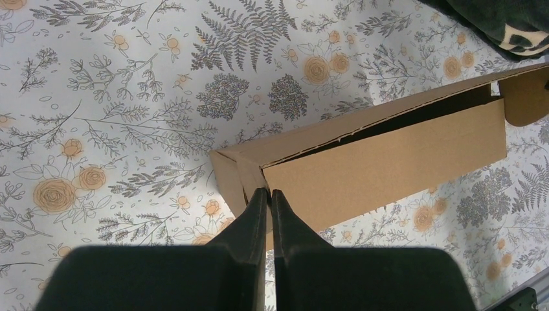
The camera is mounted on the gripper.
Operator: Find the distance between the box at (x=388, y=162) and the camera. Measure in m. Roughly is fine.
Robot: 0.22 m
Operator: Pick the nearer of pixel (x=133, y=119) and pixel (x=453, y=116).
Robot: pixel (x=453, y=116)
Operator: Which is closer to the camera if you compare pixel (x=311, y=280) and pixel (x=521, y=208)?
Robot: pixel (x=311, y=280)
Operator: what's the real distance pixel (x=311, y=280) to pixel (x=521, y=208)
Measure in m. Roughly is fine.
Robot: 0.73 m
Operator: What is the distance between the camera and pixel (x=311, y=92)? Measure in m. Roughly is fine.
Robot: 0.40 m
